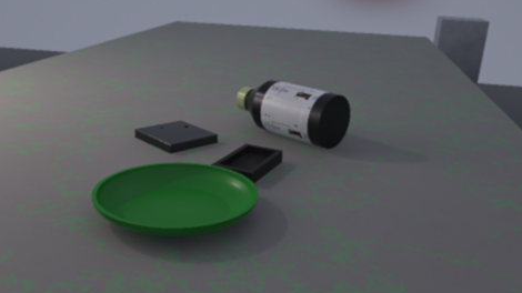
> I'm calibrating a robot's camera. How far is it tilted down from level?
18°.
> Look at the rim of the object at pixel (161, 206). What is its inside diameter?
12.8 cm.
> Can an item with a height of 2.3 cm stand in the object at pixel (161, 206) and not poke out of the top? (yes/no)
No.
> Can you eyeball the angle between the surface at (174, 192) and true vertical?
89°.
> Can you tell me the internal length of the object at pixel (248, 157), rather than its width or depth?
6.7 cm.
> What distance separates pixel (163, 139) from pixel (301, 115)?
15.5 cm.
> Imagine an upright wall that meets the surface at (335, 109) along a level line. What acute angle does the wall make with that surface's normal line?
90°.
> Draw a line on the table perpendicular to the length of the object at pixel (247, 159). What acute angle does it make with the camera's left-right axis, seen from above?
23°.
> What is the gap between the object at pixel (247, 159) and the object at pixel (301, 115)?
5.1 cm.
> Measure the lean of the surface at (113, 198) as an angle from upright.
62°.
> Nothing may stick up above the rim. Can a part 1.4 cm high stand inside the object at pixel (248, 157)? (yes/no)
No.
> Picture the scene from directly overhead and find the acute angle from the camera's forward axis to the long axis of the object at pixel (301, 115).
48°.
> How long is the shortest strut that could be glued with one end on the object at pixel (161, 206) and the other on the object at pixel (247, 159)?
1.4 cm.
